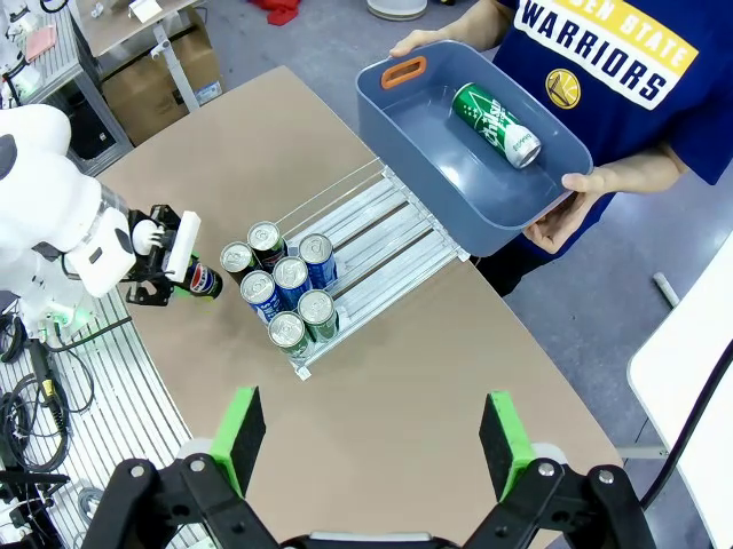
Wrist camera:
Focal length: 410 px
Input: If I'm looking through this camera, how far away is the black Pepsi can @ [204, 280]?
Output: 0.59 meters
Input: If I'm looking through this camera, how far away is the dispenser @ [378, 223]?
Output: 0.78 meters
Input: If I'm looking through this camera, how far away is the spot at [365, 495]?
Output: 0.62 meters
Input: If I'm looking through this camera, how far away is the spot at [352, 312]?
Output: 0.72 meters
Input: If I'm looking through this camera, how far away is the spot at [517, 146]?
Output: 0.53 meters
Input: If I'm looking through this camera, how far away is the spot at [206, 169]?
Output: 0.83 meters
